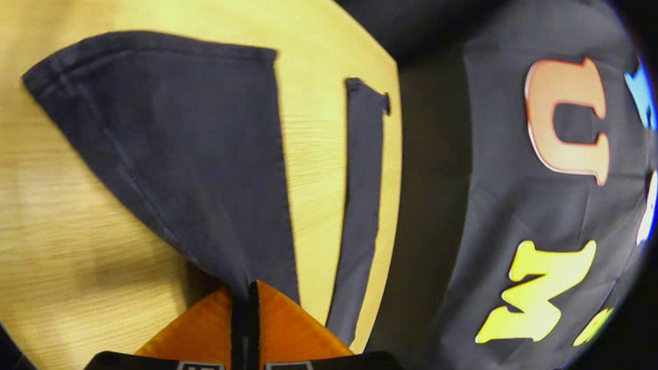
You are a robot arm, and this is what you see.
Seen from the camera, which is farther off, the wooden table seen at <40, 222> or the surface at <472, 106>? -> The surface at <472, 106>
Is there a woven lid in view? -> No
